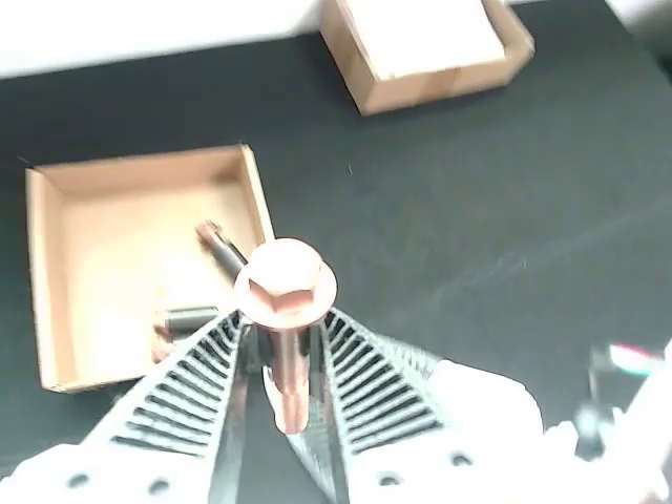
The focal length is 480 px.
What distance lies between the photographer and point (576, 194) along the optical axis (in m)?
0.576

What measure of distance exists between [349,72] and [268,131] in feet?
0.424

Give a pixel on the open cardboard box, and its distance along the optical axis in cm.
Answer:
[47, 273], 37.2 cm

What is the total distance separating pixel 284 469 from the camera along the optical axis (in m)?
0.388

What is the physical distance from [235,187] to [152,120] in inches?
4.21

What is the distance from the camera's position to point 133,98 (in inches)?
19.23

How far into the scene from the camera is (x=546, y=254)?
0.525m

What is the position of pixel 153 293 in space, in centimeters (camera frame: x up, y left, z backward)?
(-4.4, 15.1, -41.7)

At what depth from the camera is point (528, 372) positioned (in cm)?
45.6

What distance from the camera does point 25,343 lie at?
0.375 metres

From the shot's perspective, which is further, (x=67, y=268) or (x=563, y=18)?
(x=563, y=18)

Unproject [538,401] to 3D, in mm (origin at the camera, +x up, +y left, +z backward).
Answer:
(-147, -196, -447)

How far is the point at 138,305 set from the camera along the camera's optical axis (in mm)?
409

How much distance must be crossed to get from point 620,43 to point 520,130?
30.7 cm

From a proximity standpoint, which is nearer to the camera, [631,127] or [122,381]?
[122,381]

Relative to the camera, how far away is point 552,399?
1.478ft

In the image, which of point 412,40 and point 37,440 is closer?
point 37,440

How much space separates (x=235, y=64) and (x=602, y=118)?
48.8 cm
